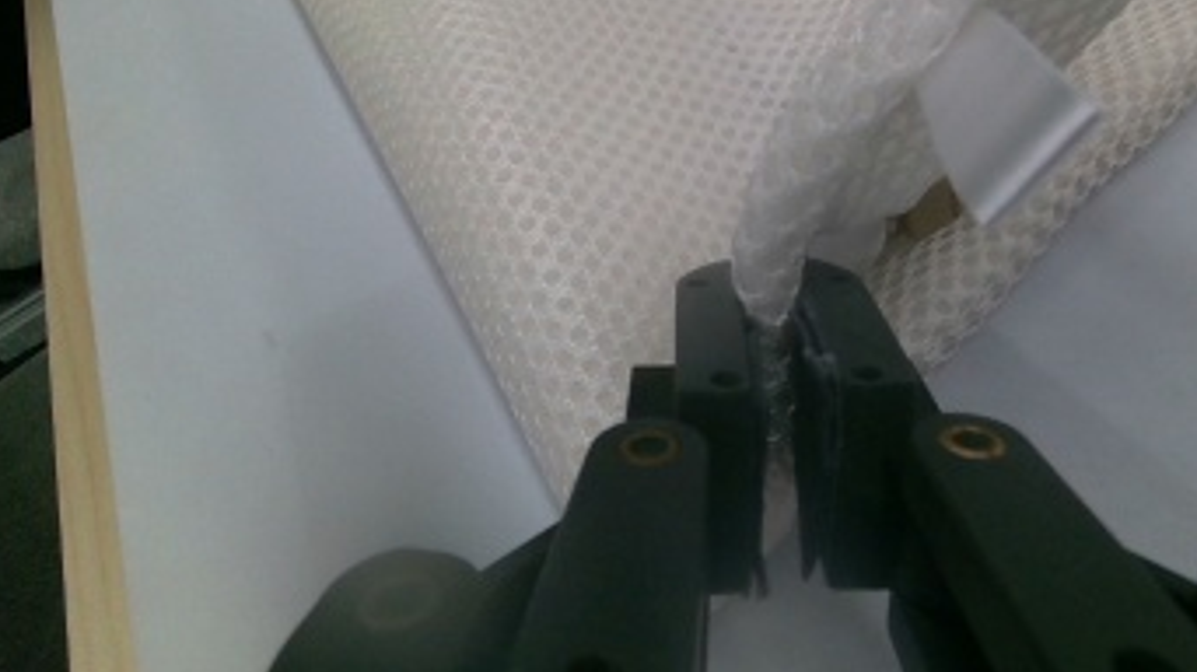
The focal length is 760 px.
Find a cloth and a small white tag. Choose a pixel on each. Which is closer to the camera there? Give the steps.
Cloth: at (621, 54), depth ≈ 18.5 cm
Small white tag: at (1006, 106), depth ≈ 7.7 cm
Depths: 7.7 < 18.5
Answer: small white tag
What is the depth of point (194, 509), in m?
0.156
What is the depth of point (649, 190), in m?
0.163
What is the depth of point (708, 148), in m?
0.172
